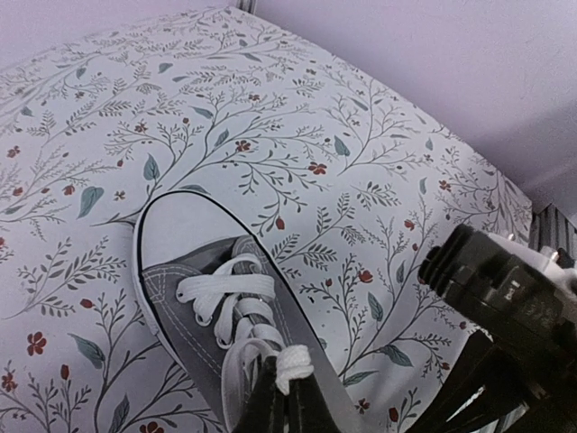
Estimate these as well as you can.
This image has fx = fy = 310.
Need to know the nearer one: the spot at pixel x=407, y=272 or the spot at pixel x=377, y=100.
the spot at pixel x=407, y=272
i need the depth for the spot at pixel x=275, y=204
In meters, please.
The spot at pixel x=275, y=204 sits about 0.257 m away.
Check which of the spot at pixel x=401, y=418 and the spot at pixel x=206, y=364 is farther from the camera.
The spot at pixel x=401, y=418 is deeper.
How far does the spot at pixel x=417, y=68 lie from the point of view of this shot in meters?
It's 0.438 m away.
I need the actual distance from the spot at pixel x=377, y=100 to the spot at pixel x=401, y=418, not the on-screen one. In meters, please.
Somewhere around 0.395 m.
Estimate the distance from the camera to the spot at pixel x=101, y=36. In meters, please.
Depth: 0.387 m.
